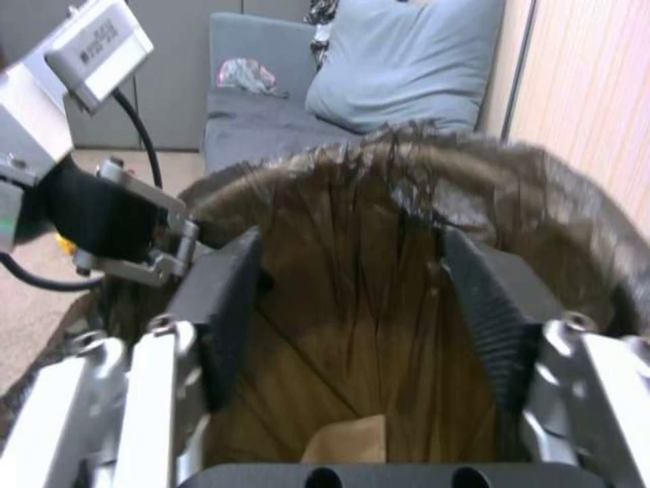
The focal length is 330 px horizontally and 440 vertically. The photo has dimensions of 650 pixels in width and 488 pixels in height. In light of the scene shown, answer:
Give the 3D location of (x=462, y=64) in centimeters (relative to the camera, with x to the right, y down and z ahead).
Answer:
(36.1, -36.3, 87.9)

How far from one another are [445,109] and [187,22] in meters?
1.440

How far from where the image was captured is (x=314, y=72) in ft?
5.737

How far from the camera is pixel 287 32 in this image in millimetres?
1720

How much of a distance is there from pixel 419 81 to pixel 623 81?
0.439m

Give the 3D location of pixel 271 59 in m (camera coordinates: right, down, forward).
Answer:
(-0.293, -0.719, 1.709)

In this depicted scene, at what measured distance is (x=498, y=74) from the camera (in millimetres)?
888

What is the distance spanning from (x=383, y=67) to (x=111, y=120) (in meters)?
1.510

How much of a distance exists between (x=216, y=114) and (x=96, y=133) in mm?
1216

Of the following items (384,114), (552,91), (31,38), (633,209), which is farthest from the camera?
(31,38)

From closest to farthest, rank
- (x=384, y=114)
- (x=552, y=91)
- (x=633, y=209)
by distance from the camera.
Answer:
(x=633, y=209) < (x=552, y=91) < (x=384, y=114)

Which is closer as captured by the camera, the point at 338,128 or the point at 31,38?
the point at 338,128

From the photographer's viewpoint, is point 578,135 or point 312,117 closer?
point 578,135

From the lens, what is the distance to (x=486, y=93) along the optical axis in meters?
0.927

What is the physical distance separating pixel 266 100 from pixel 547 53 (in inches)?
36.90

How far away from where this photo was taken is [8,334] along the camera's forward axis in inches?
24.95

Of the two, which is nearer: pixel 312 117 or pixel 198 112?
pixel 312 117

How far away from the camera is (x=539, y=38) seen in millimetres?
774

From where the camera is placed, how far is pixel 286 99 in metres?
1.388

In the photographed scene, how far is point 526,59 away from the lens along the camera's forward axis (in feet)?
2.657

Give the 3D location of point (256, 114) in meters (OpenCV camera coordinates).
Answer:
(-0.220, -0.296, 1.005)

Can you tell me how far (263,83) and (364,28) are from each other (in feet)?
2.069

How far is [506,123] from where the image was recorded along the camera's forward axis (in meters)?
0.873
